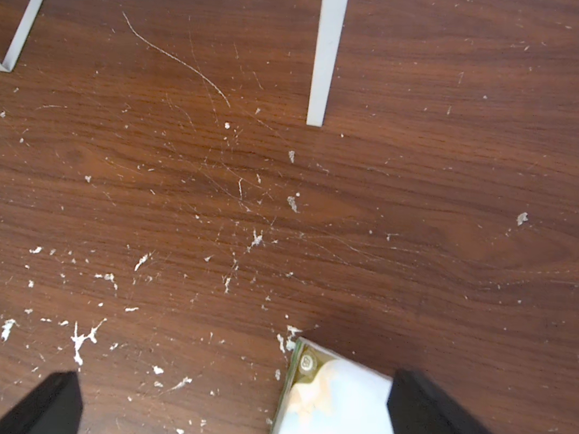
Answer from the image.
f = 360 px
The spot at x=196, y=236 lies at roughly 10.8 inches from the camera.
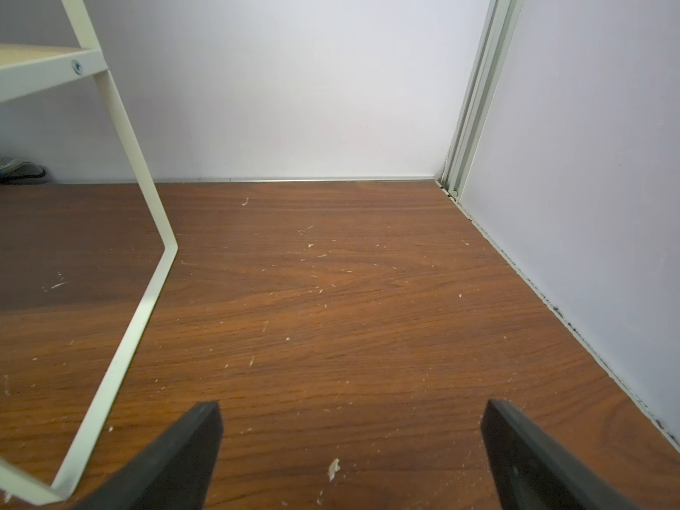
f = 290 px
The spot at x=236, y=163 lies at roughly 18.1 inches from the camera.
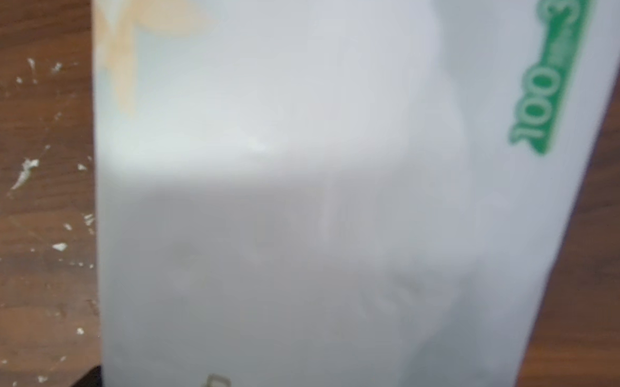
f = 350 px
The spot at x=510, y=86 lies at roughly 2.2 inches from the camera.
